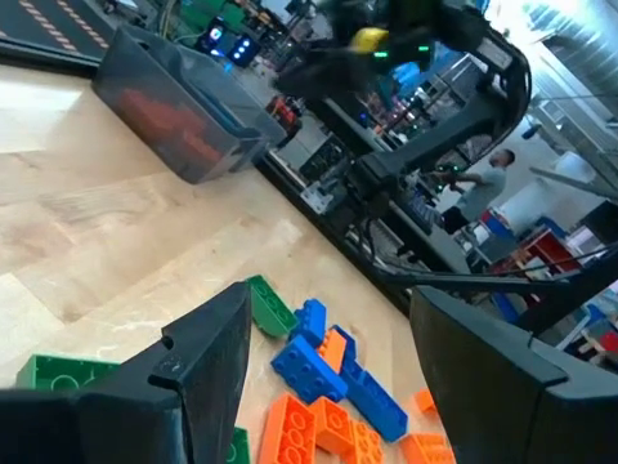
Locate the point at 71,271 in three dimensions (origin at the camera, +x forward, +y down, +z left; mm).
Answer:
(278, 27, 163)

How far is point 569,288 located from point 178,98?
685 mm

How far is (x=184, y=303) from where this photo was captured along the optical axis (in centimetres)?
34.2

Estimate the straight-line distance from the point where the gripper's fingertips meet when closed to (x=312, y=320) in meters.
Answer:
0.316

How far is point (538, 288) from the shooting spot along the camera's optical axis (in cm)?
73.1

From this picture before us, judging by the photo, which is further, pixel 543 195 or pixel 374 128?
pixel 543 195

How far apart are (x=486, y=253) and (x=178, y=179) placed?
4.589 meters

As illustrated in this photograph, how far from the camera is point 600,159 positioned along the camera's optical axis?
14.907ft

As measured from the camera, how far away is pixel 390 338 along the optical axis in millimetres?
634

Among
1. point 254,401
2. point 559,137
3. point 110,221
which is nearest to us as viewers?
point 254,401

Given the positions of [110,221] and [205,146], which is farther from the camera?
[205,146]

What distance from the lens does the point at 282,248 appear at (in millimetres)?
578

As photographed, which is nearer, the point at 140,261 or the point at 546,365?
the point at 546,365

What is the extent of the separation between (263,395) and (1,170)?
26.1 centimetres

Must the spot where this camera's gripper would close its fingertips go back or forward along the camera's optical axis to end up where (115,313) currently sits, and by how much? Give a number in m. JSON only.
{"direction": "forward", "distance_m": 0.170}

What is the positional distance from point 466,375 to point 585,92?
5384 mm

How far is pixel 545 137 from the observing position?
4627 millimetres

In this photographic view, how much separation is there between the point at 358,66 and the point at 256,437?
0.388 meters

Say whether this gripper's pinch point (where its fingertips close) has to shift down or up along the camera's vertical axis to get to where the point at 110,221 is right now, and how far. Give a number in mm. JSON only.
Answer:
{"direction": "up", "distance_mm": 30}

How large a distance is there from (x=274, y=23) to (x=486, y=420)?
5014 millimetres

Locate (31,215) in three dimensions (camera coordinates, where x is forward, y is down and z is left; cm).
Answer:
(28.7, -1.2, 19.8)

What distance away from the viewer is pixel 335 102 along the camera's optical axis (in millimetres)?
1303

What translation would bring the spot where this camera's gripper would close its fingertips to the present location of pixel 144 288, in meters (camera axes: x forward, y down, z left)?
(0.210, 0.023, 0.133)

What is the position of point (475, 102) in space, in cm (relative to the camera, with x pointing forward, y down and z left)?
(74.3, -22.6, -29.0)

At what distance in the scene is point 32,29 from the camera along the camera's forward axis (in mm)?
2373

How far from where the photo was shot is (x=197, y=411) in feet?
0.234

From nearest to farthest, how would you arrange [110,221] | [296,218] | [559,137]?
[110,221], [296,218], [559,137]
